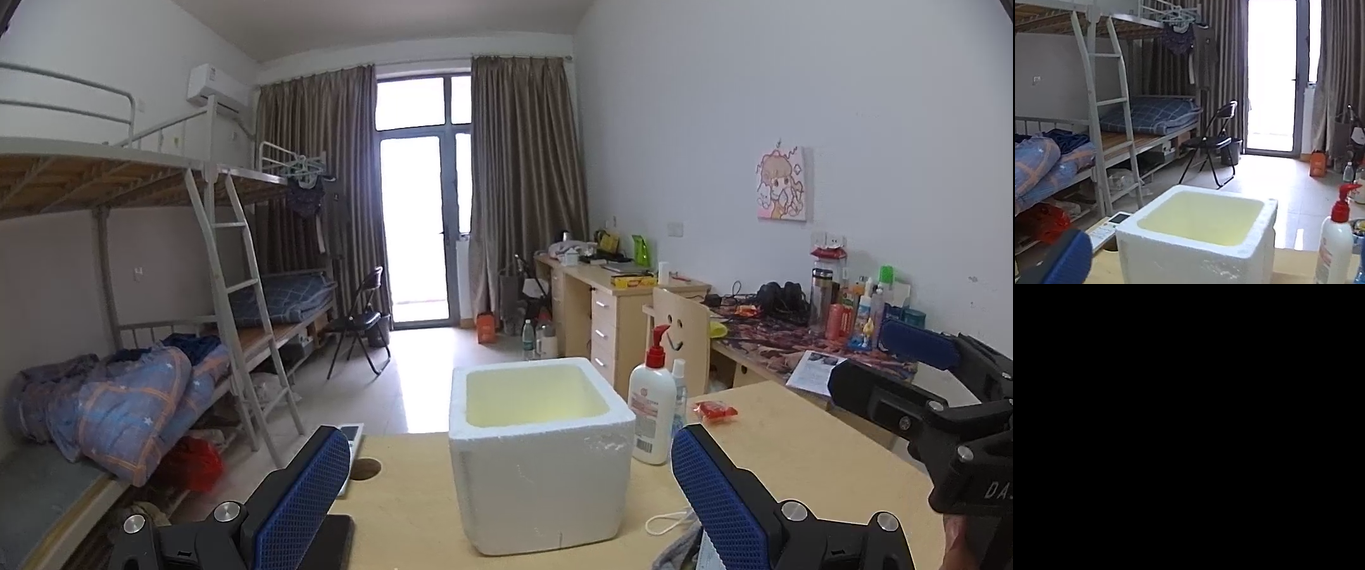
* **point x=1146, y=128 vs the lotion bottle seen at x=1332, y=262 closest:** the lotion bottle seen at x=1332, y=262
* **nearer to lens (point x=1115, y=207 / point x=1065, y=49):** point x=1115, y=207
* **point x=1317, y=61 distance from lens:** 3.47 meters
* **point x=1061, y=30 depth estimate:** 2.68 meters
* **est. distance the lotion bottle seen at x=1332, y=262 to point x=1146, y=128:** 2.93 meters
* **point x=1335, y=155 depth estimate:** 3.17 meters
